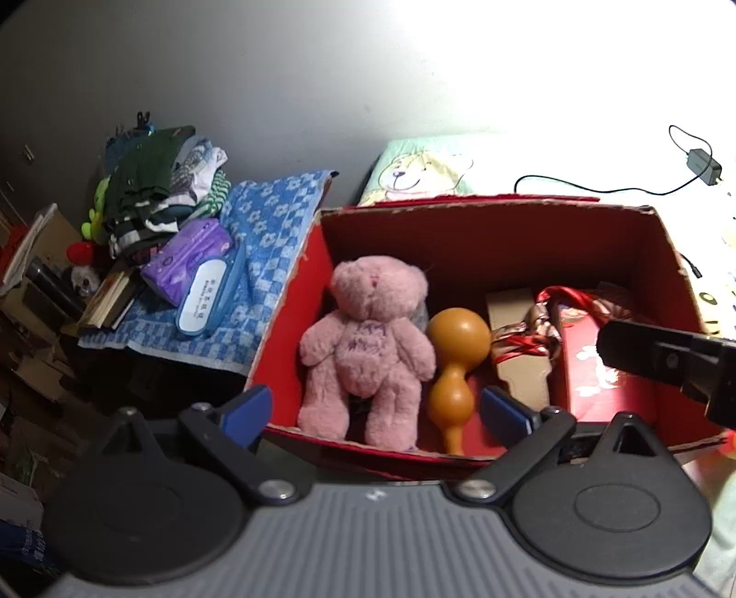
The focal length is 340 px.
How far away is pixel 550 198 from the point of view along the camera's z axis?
23.1 cm

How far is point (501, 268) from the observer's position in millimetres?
293

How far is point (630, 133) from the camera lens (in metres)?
0.451

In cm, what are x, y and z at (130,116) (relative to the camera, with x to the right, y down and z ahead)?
(-66.3, -50.4, 62.6)

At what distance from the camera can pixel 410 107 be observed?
21.83 inches

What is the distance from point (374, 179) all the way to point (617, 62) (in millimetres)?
492

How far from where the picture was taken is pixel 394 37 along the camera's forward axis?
445 millimetres

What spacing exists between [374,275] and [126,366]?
3.914 feet

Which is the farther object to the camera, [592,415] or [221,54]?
[221,54]

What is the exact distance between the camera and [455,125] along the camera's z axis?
1.850ft

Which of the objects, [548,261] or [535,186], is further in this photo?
[535,186]

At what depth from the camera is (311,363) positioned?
24.5 cm

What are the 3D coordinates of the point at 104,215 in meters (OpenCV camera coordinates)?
(-0.578, -0.189, 0.527)

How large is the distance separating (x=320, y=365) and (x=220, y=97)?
0.671 metres

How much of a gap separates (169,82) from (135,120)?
0.190m

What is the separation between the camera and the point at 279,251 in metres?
0.505

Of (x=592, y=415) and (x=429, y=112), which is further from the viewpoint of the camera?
(x=429, y=112)

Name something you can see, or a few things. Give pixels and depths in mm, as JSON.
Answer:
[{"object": "purple pack", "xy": [188, 257], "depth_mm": 492}, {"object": "red cardboard box", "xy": [294, 317], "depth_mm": 249}, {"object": "pink teddy bear", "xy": [368, 345], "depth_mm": 244}, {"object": "white case", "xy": [202, 294], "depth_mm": 484}, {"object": "orange gourd", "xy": [453, 363], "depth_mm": 269}, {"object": "red gift box", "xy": [603, 376], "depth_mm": 219}]
